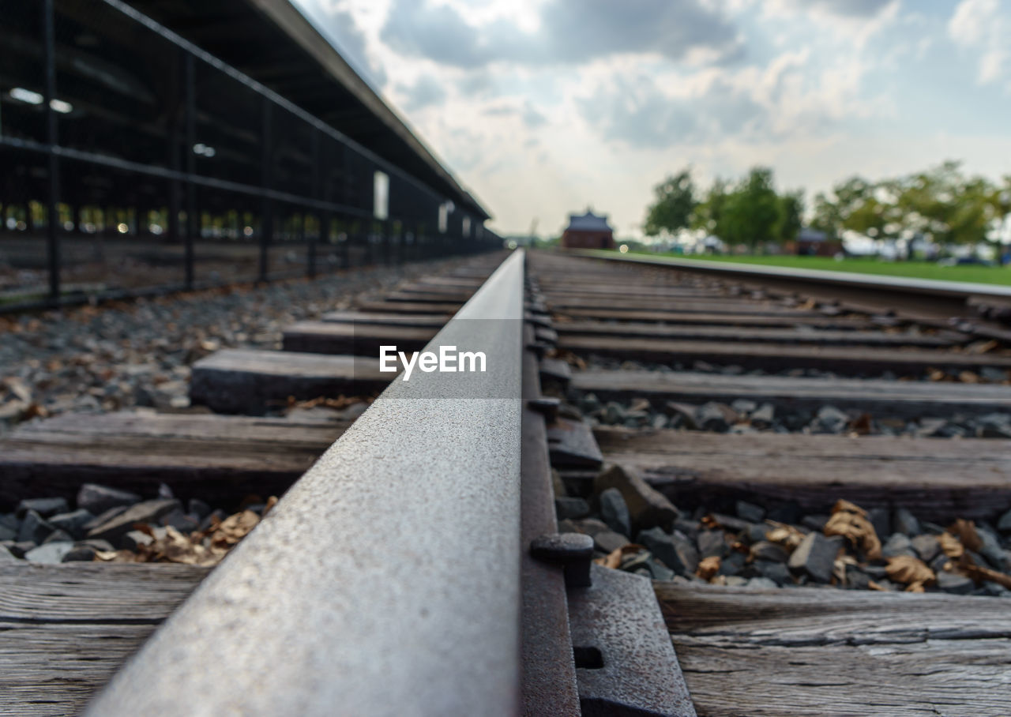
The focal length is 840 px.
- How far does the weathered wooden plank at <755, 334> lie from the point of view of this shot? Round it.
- 2.5 metres
